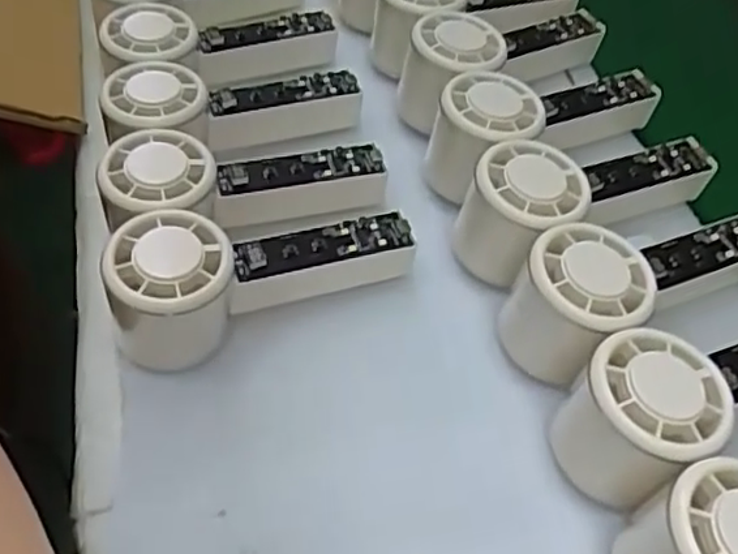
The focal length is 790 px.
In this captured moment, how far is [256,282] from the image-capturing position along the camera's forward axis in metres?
0.370

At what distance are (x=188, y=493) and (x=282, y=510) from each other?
0.134 ft

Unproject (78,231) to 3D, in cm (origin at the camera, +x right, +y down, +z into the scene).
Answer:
(-16.9, -2.7, 45.2)

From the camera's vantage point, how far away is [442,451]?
35.3cm

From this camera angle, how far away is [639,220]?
44.8cm

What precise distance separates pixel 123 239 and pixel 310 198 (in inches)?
4.22

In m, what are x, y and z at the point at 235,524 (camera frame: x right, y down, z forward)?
(-0.056, 0.103, 0.336)

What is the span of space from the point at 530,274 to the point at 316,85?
186 mm

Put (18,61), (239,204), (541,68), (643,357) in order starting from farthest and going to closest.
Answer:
(18,61) → (541,68) → (239,204) → (643,357)

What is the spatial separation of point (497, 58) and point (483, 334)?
163 millimetres

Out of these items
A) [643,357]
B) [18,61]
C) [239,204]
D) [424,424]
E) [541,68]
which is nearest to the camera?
[643,357]

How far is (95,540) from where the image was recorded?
0.332m

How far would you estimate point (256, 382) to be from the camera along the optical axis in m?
0.375

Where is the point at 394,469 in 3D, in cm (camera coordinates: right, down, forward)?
(1.1, 8.3, 34.7)

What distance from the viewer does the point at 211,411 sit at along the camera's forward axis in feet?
1.199

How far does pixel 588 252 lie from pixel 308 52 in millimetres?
246

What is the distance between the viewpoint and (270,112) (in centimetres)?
44.8

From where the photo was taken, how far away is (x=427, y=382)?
374 mm

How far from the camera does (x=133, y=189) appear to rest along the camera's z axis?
36.8cm

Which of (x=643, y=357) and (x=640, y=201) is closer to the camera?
(x=643, y=357)

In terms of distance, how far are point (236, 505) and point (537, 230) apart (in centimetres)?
18.2

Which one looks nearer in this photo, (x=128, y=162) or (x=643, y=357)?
(x=643, y=357)
